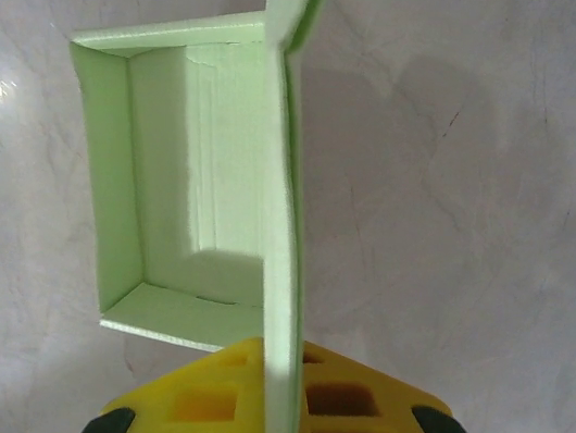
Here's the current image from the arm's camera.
Query: camera to the point at <134, 159> distance pls
(in metres)
Result: 0.238
Query: Let me know the depth of the point at <196, 78>. (in metres)
Result: 0.219
Query: What is the true 3D distance from the point at <134, 159> to the point at <516, 416> (metres)?
Result: 0.295
Query: the camera and the point at <516, 416> less than 0.15 m apart?
Result: no
Query: Measure how far the point at <24, 186> and the point at <196, 78> are from each other. (in metres)
Result: 0.127
Query: Need depth of the point at <24, 186> from the camera. (in metres)
Result: 0.248
Query: What's the distance from my viewpoint to the point at <402, 316> (metres)?
Result: 0.278
Query: camera to the point at <84, 103> distance pls
(in metres)
Result: 0.204
